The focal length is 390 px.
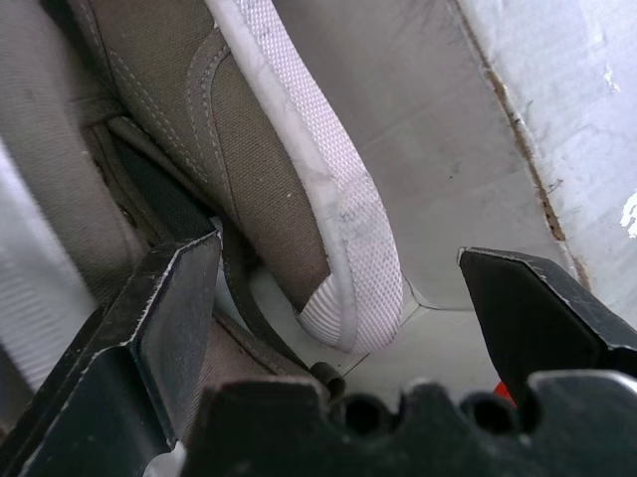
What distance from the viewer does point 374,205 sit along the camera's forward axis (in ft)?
0.348

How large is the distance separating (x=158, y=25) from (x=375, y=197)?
76 millimetres

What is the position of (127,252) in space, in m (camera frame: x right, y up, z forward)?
(-0.047, -0.004, 0.098)

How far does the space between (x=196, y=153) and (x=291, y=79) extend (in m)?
0.035

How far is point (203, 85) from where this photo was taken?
0.345 feet

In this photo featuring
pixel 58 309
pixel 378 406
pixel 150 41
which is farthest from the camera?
pixel 150 41

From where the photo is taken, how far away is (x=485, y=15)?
10.0 cm

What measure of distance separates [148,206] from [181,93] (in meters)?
0.033

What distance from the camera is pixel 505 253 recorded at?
8.8 cm

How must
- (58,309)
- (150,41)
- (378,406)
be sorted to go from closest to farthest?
(378,406)
(58,309)
(150,41)

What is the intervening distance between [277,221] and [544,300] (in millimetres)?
65

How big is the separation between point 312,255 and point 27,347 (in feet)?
0.215

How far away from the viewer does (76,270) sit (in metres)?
0.086

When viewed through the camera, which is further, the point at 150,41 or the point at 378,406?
the point at 150,41

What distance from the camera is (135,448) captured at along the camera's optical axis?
0.209 feet

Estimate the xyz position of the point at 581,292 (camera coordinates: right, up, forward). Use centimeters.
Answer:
(4.8, -1.0, 7.0)

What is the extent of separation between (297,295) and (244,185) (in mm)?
34

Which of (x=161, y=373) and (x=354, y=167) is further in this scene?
(x=354, y=167)

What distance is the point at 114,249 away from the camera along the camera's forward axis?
0.099 meters

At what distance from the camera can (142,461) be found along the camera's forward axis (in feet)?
0.215

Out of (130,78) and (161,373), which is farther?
(130,78)

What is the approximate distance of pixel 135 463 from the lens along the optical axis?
0.064 m

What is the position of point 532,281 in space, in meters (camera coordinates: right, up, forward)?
(0.041, -0.008, 0.074)
